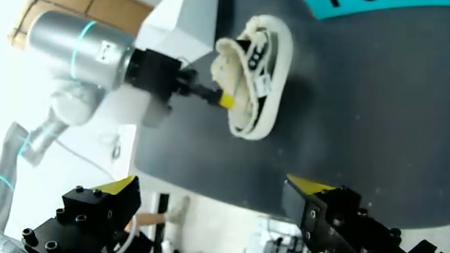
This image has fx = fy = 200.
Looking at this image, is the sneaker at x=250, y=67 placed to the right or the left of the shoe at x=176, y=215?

right

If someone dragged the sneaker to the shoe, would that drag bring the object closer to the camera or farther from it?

farther

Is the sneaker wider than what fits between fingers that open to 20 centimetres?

no

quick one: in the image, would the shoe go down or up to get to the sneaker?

up

